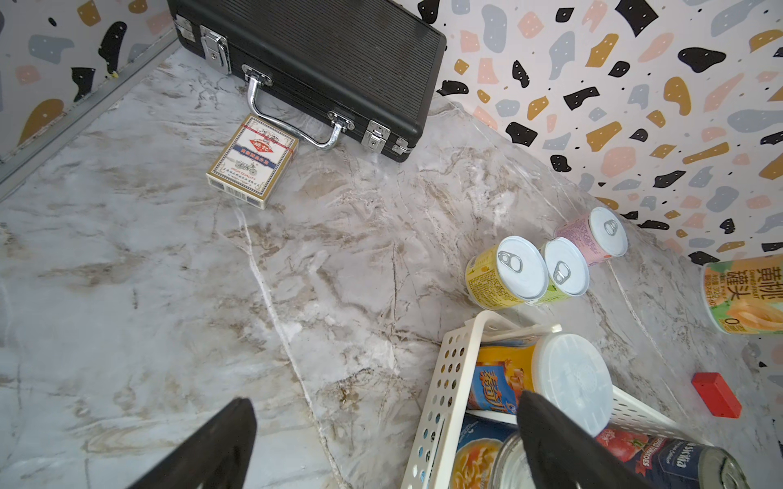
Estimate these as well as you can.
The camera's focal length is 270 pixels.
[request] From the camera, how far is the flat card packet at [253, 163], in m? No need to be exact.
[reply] It's 0.29 m away.
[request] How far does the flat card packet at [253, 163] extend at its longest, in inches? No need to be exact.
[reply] Estimated 4 in.
